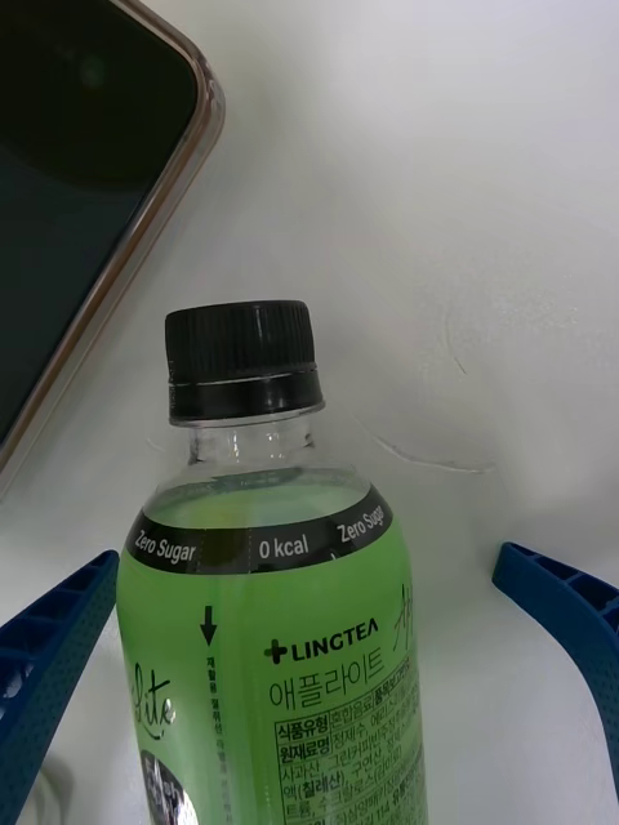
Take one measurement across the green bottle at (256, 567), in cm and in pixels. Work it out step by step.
Real span ≈ 5.7 cm
Opposite edges: (118, 578), (407, 557)
Span in pixels = √((407 − 118)² + (578 − 557)²) = 290 px
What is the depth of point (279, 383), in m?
0.095
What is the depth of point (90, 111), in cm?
9.8
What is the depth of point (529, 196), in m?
0.122
